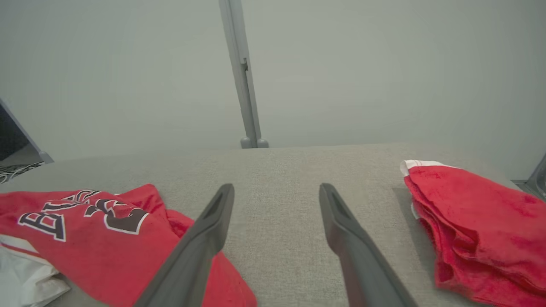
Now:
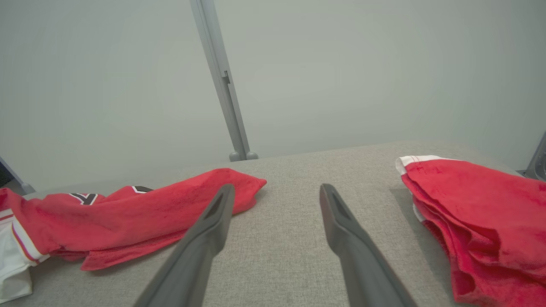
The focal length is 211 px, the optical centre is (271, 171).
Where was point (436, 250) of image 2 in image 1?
[426, 244]
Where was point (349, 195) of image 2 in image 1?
[355, 190]
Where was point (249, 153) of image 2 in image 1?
[260, 140]
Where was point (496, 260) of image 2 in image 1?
[473, 255]
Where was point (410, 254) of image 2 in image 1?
[404, 245]
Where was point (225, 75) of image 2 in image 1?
[244, 62]
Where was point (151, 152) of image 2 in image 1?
[166, 131]
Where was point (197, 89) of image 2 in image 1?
[215, 73]
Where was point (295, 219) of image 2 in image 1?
[305, 207]
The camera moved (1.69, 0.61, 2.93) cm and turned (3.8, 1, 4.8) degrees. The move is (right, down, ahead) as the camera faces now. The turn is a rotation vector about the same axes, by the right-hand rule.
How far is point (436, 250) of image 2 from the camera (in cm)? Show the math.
Match in image 1: (426, 244)
Lens distortion: small
With the camera's turn undone = (426, 244) rotated by (-3.8, -1, -4.8) degrees = (430, 246)
Parallax in x = 430 − 436 = -6 px, too small to triangulate
Estimated depth ≈ 18.9 cm
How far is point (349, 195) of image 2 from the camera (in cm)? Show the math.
Match in image 1: (355, 190)
Lens distortion: small
With the camera's turn undone = (355, 190) rotated by (-3.8, -1, -4.8) degrees = (353, 197)
Parallax in x = 353 − 349 = 4 px, too small to triangulate
Estimated depth ≈ 27.3 cm
